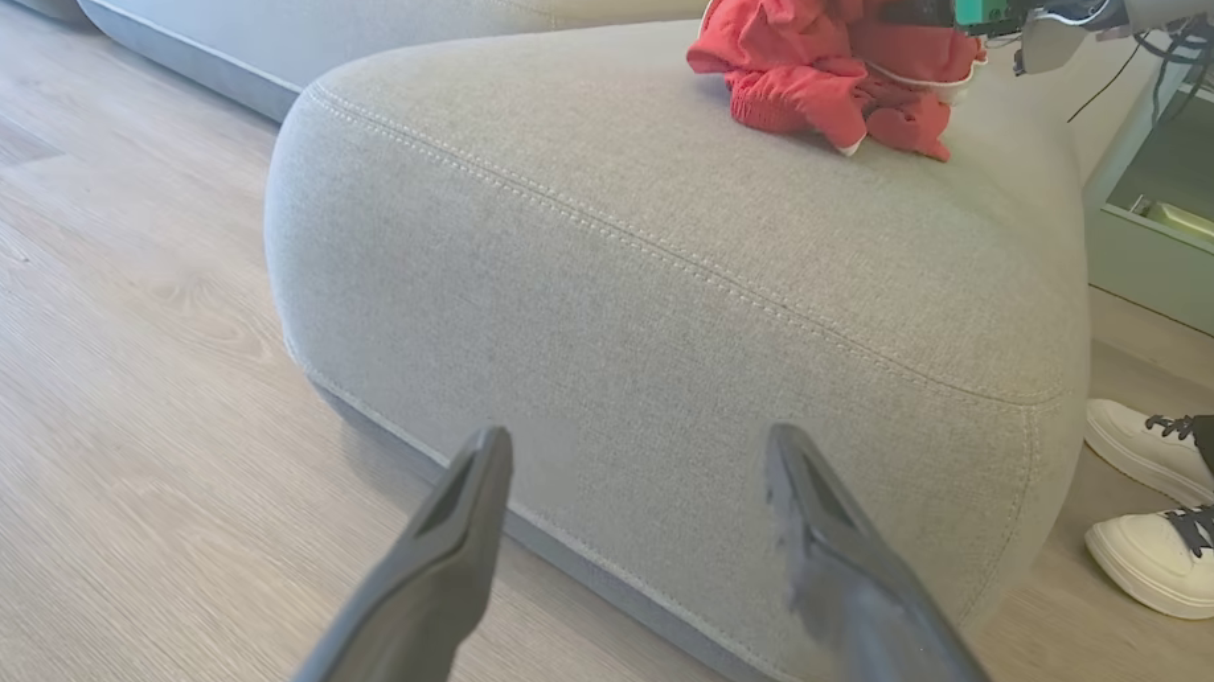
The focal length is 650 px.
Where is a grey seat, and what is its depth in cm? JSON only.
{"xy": [661, 243], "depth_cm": 34.2}
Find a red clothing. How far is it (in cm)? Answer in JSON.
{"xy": [833, 44], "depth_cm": 41.9}
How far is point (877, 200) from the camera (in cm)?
38.3
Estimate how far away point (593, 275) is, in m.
0.35
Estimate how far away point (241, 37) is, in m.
0.97
